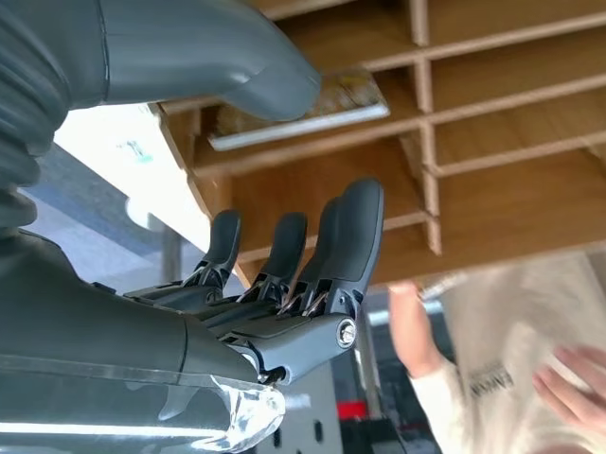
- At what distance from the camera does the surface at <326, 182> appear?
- ~21.3 cm
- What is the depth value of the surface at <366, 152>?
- ~21.4 cm
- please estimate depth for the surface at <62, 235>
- ~164.3 cm
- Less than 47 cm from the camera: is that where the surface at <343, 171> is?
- yes
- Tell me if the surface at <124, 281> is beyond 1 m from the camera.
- yes
